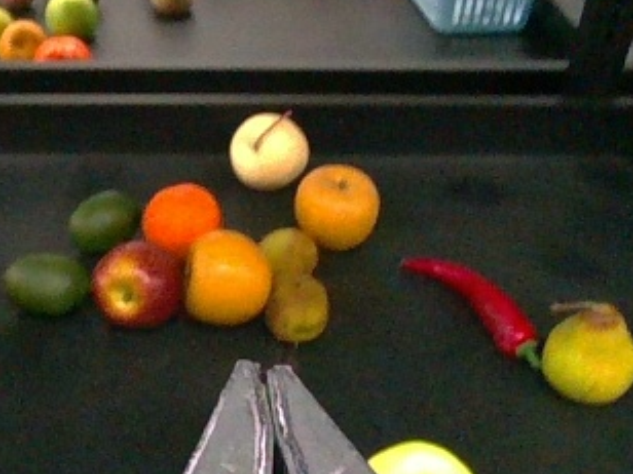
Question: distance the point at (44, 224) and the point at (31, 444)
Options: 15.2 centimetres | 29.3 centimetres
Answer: 29.3 centimetres

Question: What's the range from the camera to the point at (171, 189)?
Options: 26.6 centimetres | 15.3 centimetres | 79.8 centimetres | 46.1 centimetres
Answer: 79.8 centimetres

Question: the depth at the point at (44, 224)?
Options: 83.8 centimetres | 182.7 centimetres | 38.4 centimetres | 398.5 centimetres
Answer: 83.8 centimetres

